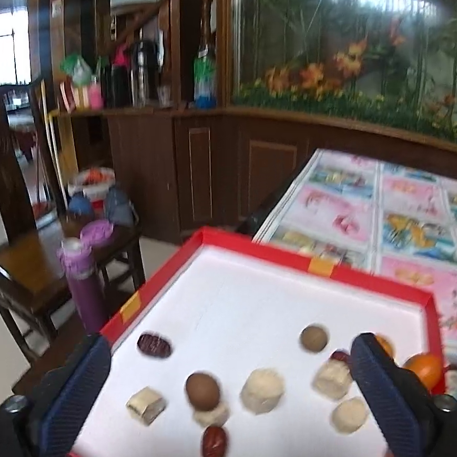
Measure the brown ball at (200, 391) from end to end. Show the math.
Real size ≈ 2.1 cm
Opposite edges: (185, 391), (220, 391)
Apparent size = 220 − 185 = 35 px
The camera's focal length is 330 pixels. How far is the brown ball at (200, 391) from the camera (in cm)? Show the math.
Distance from the camera = focal length × real size / apparent size = 330 × 2.1 / 35 = 19.8 cm
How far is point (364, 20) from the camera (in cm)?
103.9
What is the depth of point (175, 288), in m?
0.31
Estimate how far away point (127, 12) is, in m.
1.86
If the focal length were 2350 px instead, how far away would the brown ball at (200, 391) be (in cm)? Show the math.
Distance from the camera = focal length × real size / apparent size = 2350 × 2.1 / 35 = 141.0 cm
